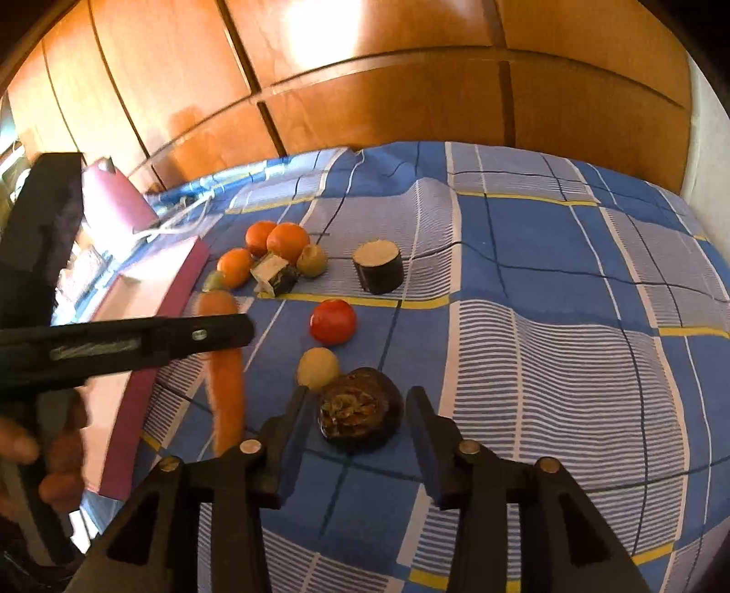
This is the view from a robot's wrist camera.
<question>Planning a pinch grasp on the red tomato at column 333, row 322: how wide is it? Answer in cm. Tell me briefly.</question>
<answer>Somewhere near 3.0 centimeters.</answer>
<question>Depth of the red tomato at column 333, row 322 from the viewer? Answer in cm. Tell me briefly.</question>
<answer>It's 17.3 centimeters away.</answer>
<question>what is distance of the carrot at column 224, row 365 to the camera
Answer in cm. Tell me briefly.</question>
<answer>I'd say 14.3 centimeters.</answer>
